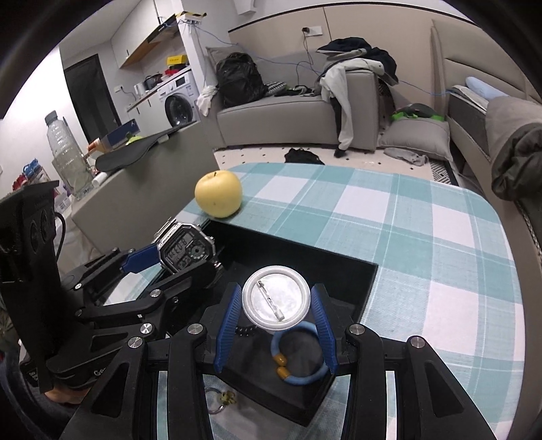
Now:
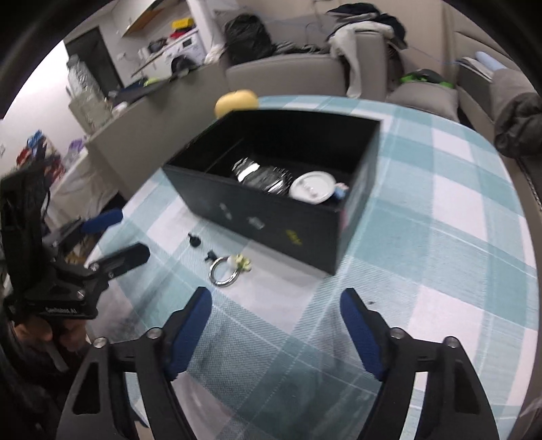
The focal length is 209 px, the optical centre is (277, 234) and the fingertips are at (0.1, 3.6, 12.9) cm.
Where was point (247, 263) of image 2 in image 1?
[232, 398]
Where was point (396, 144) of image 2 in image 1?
[392, 239]
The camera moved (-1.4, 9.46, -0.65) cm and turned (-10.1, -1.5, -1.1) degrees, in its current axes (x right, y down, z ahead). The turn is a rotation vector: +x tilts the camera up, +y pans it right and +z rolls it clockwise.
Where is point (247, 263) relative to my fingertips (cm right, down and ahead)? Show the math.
Match in image 1: (232, 398)
Lens distortion: too large to triangulate
Depth by eye ~ 17.3 cm
Right of the camera = (x - centre x) * depth / focal length = (247 - 277) * 17.3 / 209 = -2.5 cm
Down from the camera = (y - centre y) * depth / focal length = (263 - 234) * 17.3 / 209 = 2.4 cm
From the fingertips = (right, down, depth) - fingertips = (-2.5, 2.4, 17.3) - (0.1, 3.6, 12.9) = (-2.6, -1.2, 4.4) cm
Between the fingers? no
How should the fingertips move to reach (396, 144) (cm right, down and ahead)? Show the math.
Match in image 1: (392, 239)
Lens distortion: too large to triangulate
Depth by eye ~ 23.4 cm
Right of the camera ~ 16.4 cm
Down from the camera ~ -12.5 cm
From the fingertips = (right, down, depth) - fingertips = (16.4, -12.5, 23.4) - (0.1, 3.6, 12.9) = (16.3, -16.1, 10.5) cm
Between the fingers? no
